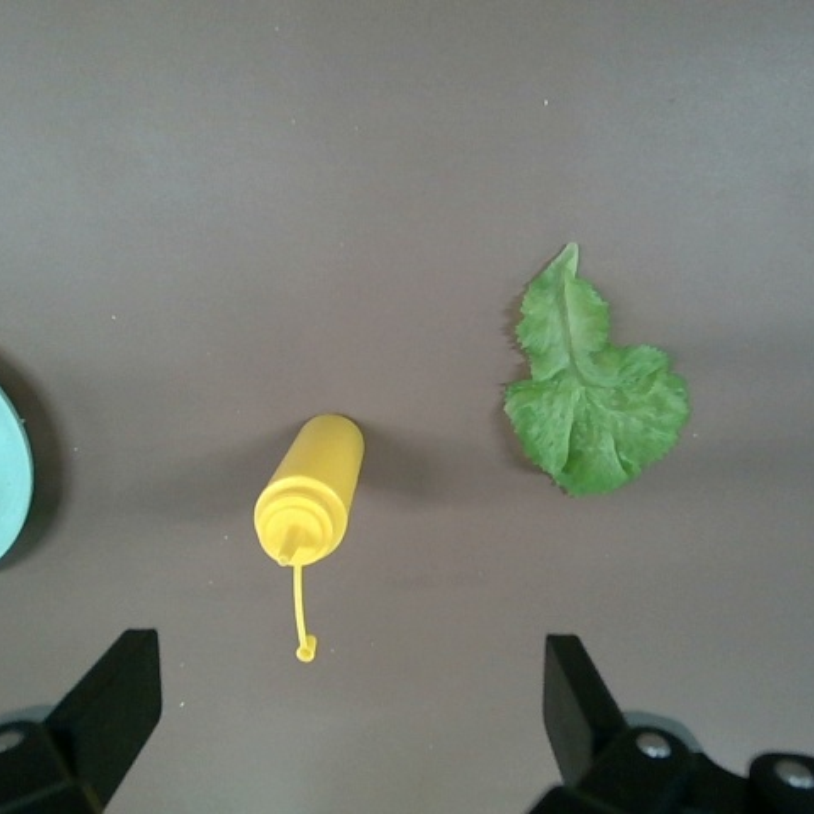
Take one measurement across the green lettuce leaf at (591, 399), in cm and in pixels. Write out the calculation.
True size ≈ 14.3 cm
Opposite edges: (520, 312), (646, 466)
Apparent size = √((646 − 520)² + (466 − 312)²) = 199 px
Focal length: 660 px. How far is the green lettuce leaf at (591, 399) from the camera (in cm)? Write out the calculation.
Depth = focal length × true size ÷ apparent size = 660 × 14.3 ÷ 199 = 47.4 cm
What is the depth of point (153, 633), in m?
0.158
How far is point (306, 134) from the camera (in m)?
0.417
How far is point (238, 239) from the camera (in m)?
0.435
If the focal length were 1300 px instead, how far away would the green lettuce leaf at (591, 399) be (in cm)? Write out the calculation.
Depth = focal length × true size ÷ apparent size = 1300 × 14.3 ÷ 199 = 93.4 cm
